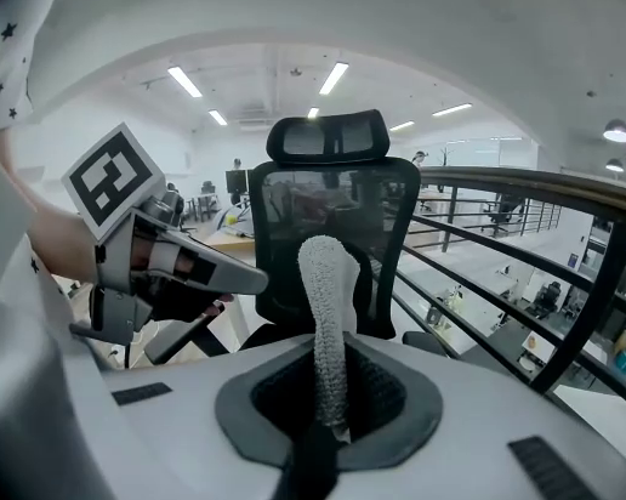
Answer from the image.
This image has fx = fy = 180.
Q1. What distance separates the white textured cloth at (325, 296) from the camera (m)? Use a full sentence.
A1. Looking through the camera, the white textured cloth at (325, 296) is about 0.10 meters away.

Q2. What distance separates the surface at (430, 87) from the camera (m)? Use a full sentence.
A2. Looking through the camera, the surface at (430, 87) is about 2.62 meters away.

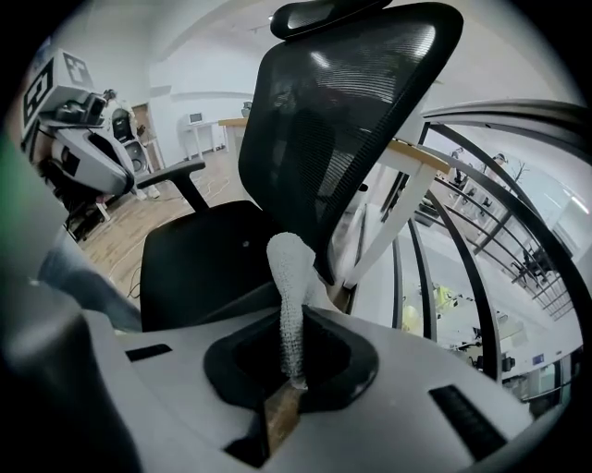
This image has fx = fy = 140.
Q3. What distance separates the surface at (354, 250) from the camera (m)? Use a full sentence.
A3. Looking through the camera, the surface at (354, 250) is about 1.00 meters away.

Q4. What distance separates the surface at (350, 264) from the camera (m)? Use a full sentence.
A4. Looking through the camera, the surface at (350, 264) is about 0.91 meters away.

